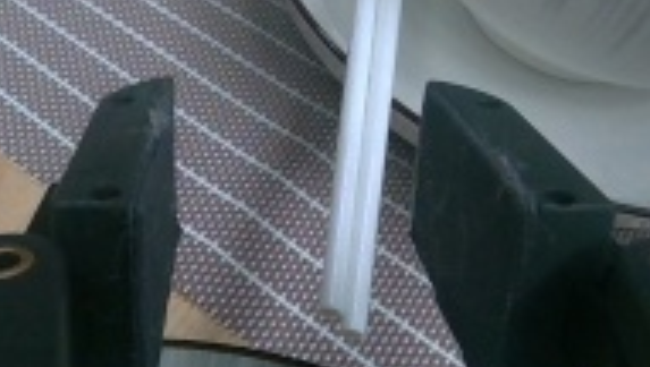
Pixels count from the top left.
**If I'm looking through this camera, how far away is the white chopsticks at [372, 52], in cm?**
15.7 cm.

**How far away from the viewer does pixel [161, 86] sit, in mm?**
102 mm.

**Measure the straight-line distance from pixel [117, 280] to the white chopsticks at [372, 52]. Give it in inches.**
3.7 in.

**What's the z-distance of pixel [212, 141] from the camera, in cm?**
18.3 cm.

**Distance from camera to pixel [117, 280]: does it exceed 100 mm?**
No.

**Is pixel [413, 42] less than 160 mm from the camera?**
No.

